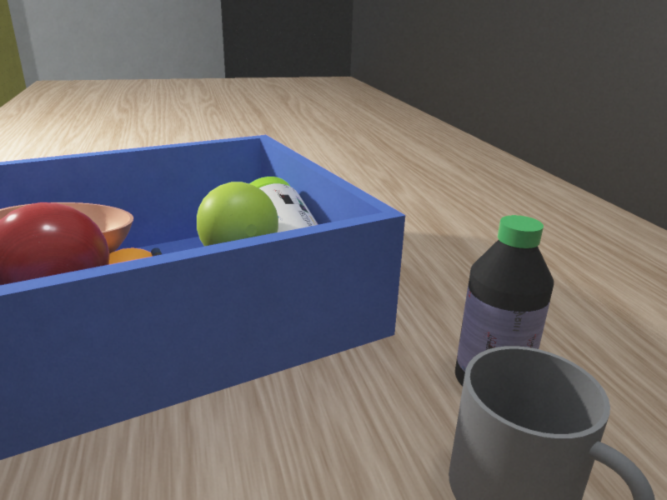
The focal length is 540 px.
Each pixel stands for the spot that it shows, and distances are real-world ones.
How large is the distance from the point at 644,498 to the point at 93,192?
565 mm

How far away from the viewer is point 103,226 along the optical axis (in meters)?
0.53

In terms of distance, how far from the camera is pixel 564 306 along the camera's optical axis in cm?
55.4

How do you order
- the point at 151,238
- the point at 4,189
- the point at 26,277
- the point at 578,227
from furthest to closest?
the point at 578,227
the point at 151,238
the point at 4,189
the point at 26,277

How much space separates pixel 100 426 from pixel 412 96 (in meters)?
1.31

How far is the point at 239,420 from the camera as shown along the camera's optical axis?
0.40 meters

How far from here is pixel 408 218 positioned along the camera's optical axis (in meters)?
0.76

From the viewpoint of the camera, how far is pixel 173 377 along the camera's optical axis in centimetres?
39.8

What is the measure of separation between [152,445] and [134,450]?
0.45 inches

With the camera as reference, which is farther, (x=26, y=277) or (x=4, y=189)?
(x=4, y=189)

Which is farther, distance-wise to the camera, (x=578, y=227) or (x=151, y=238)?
(x=578, y=227)

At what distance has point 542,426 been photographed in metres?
0.36

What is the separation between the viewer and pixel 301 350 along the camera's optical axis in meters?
0.45

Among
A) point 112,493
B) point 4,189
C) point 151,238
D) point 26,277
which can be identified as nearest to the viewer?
point 112,493

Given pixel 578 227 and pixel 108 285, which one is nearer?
pixel 108 285

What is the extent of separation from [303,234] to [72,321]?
16.8cm

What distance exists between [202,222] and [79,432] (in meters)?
0.18

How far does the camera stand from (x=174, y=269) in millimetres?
364

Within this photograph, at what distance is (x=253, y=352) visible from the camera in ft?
1.40

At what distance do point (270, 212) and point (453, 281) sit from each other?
0.24 meters

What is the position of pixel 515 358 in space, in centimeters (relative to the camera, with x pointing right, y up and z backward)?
(11.9, -7.1, -35.1)

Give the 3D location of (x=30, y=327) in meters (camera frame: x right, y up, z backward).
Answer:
(-0.187, -0.048, -0.332)

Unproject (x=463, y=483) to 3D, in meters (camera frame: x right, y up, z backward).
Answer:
(0.079, -0.143, -0.327)
